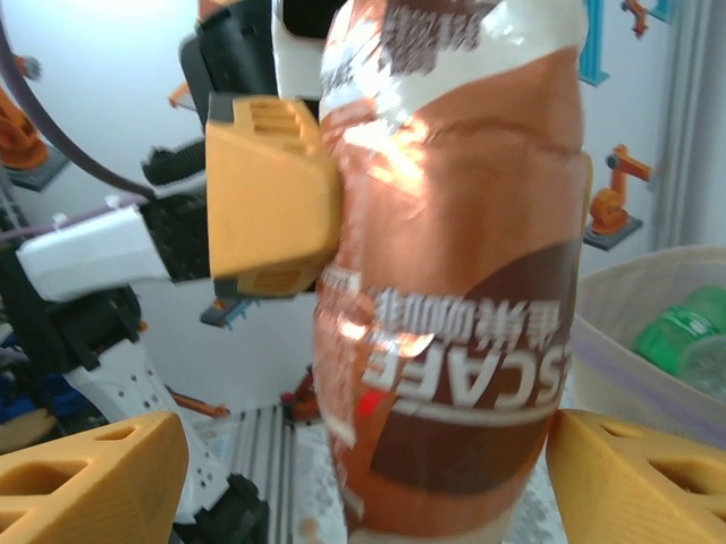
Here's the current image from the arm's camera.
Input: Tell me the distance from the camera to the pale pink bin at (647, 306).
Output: I'd estimate 0.522m.
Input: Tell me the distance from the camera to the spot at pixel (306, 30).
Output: I'd estimate 0.146m.
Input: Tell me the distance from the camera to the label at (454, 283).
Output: I'd estimate 0.071m.
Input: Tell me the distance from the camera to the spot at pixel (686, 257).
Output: I'd estimate 0.504m.
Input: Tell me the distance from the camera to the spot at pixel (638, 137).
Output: I'd estimate 0.728m.
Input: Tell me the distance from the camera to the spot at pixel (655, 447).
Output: I'd estimate 0.073m.
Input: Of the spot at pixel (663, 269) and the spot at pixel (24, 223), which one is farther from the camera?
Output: the spot at pixel (24, 223)
